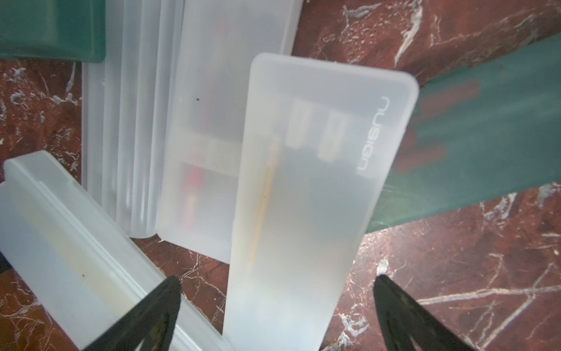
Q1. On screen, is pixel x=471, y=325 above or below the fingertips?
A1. below

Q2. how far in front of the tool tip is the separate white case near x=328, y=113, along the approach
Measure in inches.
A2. 1.0 in

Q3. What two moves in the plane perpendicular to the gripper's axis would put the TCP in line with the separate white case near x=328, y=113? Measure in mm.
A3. right 22 mm and up 71 mm

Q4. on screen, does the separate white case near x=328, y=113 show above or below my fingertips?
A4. above

